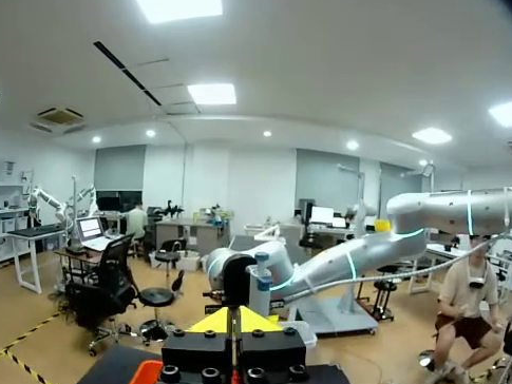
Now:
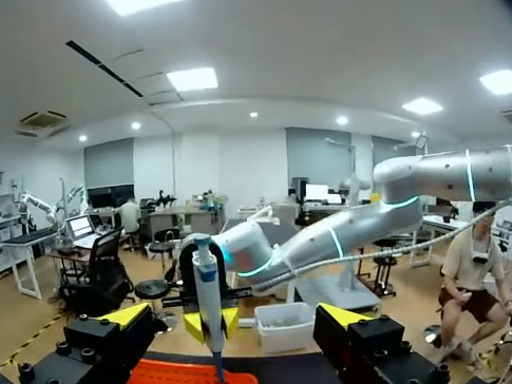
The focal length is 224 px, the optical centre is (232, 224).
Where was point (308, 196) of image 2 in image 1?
[314, 218]
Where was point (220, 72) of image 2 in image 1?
[239, 89]
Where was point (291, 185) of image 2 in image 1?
[298, 206]
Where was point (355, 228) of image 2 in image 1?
[368, 253]
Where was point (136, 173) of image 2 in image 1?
[146, 180]
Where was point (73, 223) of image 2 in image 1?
[83, 223]
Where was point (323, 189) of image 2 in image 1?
[329, 212]
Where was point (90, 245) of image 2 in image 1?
[99, 247]
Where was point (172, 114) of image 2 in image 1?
[187, 126]
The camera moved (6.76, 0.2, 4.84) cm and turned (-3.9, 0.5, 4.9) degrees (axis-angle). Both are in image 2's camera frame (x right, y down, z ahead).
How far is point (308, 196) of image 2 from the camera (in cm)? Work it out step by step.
In image 1: (314, 218)
Lens distortion: small
Without the rotation = (314, 218) rotated by (3.9, -0.5, -4.9) degrees = (311, 196)
Parallax in x = 311 − 308 = 3 px, too small to triangulate
Depth by eye ≈ 487.8 cm
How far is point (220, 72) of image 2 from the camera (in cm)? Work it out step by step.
In image 1: (239, 89)
Lens distortion: too large to triangulate
Depth by eye ≈ 233.2 cm
